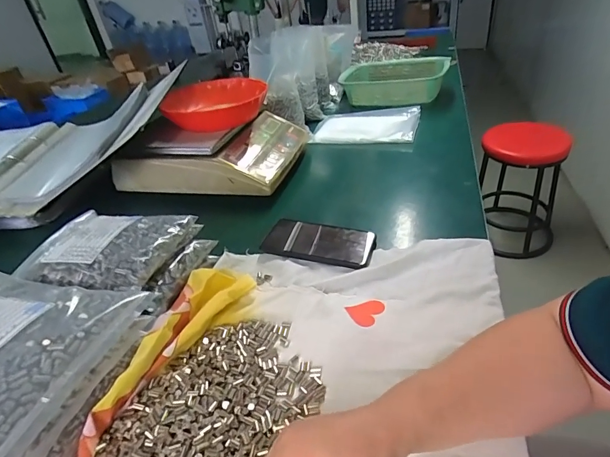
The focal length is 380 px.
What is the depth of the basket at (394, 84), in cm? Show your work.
Opposite edges: (338, 78), (449, 68)
Actual size parallel to the image plane ~ 32.3 cm
Apparent size = sqrt((449 - 338)**2 + (78 - 68)**2) = 111 px
Distance = focal length * actual size / apparent size = 380 * 32.3 / 111 = 110.6 cm
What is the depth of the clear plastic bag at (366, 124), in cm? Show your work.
Opposite edges: (315, 129), (418, 124)
Actual size parallel to the image plane ~ 25.5 cm
Apparent size = sqrt((418 - 315)**2 + (129 - 124)**2) = 103 px
Distance = focal length * actual size / apparent size = 380 * 25.5 / 103 = 94.1 cm
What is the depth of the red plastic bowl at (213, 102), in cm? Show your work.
Opposite edges: (159, 108), (267, 91)
Actual size parallel to the image plane ~ 22.2 cm
Apparent size = sqrt((267 - 159)**2 + (108 - 91)**2) = 109 px
Distance = focal length * actual size / apparent size = 380 * 22.2 / 109 = 77.4 cm
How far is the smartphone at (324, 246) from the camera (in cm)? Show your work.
Opposite edges: (266, 235), (372, 253)
Actual size parallel to the image plane ~ 15.9 cm
Apparent size = sqrt((372 - 266)**2 + (253 - 235)**2) = 108 px
Distance = focal length * actual size / apparent size = 380 * 15.9 / 108 = 55.9 cm
